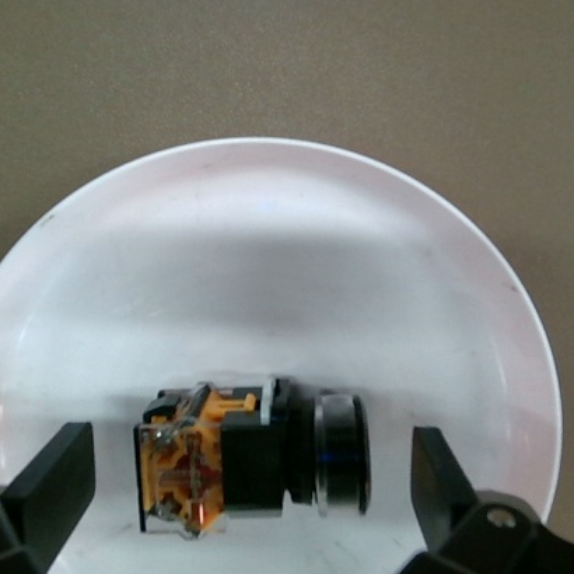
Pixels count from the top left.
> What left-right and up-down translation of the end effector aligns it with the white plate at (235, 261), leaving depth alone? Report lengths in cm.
left 0.7, then up 5.3
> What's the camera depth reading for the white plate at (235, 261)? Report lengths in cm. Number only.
17.3
